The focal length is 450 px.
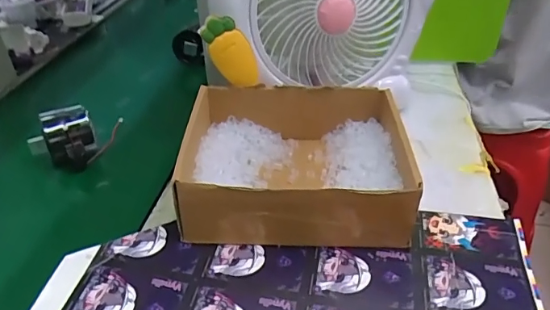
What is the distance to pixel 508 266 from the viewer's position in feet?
1.279

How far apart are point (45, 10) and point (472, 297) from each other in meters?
0.821

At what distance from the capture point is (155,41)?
1.117 meters

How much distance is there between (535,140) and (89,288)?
98.5 centimetres

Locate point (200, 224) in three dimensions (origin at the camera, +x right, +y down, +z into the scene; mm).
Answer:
(-65, 60, 396)

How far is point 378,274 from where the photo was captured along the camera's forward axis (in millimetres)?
387

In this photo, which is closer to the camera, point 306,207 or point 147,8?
point 306,207

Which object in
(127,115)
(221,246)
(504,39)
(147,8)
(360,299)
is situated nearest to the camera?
(360,299)

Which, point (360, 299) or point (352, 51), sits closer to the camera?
point (360, 299)

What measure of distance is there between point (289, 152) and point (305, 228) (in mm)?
130

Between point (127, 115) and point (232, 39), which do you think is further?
point (127, 115)

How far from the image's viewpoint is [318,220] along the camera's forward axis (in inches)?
15.48

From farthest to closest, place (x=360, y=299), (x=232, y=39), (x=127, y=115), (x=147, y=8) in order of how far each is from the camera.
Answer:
(x=147, y=8)
(x=127, y=115)
(x=232, y=39)
(x=360, y=299)

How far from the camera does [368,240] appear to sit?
16.00 inches

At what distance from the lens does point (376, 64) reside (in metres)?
0.542

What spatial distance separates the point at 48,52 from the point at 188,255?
504 mm

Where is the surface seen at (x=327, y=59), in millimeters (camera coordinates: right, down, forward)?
(61, -111, 529)

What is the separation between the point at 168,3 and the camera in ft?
3.332

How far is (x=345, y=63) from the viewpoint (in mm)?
534

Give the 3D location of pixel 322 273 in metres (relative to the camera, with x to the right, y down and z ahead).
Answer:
(0.041, 0.101, 0.389)

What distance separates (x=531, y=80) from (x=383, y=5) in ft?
1.909

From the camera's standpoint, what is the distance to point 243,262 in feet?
1.300

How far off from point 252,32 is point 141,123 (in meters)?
0.219
